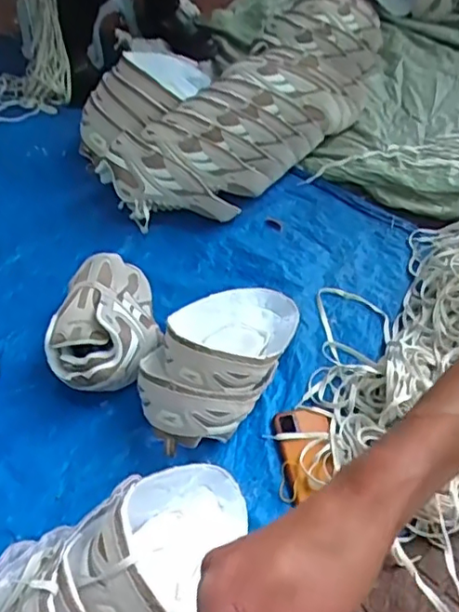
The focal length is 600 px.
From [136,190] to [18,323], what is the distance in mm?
317

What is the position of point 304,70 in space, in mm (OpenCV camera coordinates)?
(146, -457, 1174)

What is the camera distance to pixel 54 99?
1.443 m

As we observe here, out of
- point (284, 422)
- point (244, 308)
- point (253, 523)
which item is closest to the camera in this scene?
point (253, 523)

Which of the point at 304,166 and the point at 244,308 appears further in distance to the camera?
the point at 304,166

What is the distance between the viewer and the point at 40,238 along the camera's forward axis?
1.129m

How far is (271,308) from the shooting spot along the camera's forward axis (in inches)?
37.92

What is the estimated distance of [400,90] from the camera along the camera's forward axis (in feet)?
4.635

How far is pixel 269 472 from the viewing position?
0.789 metres

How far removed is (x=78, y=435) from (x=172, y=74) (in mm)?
834

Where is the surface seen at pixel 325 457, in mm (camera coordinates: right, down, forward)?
(127, 199, 776)

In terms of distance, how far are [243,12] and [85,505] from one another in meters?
1.396

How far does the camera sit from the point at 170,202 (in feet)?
3.612

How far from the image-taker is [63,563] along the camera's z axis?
1.823 feet

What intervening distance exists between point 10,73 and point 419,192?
1.093 m

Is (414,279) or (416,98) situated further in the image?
(416,98)

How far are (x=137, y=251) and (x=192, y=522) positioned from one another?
0.556m

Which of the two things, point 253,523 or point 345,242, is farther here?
point 345,242

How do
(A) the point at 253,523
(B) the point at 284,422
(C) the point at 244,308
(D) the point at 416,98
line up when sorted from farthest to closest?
(D) the point at 416,98 → (C) the point at 244,308 → (B) the point at 284,422 → (A) the point at 253,523

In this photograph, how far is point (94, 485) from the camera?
2.612 ft

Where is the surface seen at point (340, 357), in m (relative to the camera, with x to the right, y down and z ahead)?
(0.172, 0.080, 0.916)

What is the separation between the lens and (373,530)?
0.236 metres

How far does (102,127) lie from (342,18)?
0.586 meters
